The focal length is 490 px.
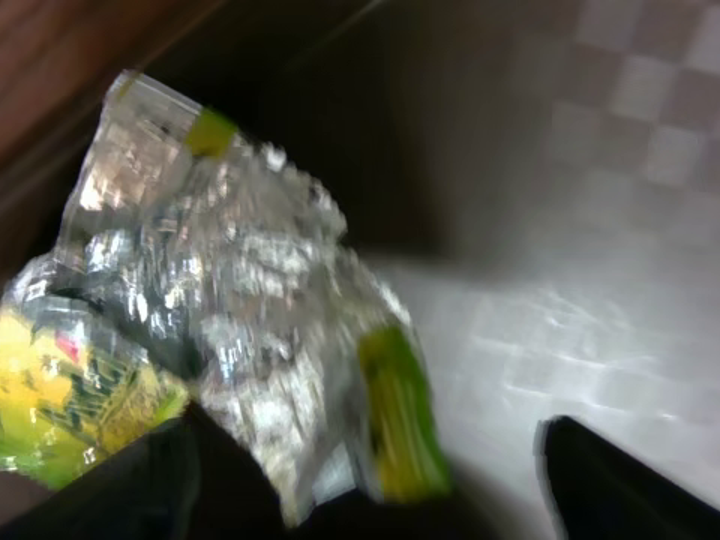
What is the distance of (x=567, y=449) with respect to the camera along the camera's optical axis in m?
0.085

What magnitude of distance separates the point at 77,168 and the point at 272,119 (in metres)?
0.054

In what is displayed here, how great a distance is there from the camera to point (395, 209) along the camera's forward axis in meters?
0.123

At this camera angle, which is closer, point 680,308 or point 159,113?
point 159,113

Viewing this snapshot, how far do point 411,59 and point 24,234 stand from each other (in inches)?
4.47

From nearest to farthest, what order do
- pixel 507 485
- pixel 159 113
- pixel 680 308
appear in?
pixel 159 113 → pixel 680 308 → pixel 507 485

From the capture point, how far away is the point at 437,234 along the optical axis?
0.124m

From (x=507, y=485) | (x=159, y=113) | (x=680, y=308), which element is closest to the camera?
(x=159, y=113)

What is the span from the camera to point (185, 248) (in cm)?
10.9

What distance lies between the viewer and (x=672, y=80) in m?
0.108

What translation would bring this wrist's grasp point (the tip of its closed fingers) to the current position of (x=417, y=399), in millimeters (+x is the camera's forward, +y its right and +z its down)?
(-16, 10, -13)

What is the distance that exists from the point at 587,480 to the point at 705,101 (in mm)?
89

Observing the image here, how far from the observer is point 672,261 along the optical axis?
122 mm

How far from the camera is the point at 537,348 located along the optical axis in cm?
13.2

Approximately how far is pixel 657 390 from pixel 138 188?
0.471ft

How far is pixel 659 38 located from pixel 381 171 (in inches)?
2.66

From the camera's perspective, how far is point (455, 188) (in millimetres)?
120

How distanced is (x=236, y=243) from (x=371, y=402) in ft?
0.155

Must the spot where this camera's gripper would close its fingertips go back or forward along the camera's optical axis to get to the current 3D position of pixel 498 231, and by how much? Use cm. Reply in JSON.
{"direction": "forward", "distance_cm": 2.7}

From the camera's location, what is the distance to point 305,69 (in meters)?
0.114

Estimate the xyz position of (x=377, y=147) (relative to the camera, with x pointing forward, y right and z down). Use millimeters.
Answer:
(118, 4, -30)

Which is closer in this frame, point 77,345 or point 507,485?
point 77,345

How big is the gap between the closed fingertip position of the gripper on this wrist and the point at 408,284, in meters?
0.047

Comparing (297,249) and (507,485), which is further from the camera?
(507,485)

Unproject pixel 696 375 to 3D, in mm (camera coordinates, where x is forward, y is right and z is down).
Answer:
(131, 92, 29)

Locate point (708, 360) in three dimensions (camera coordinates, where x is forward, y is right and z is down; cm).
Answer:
(13.0, 9.4, 2.5)

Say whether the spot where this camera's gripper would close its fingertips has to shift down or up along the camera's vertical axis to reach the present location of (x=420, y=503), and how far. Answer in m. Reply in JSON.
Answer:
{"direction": "down", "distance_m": 0.040}
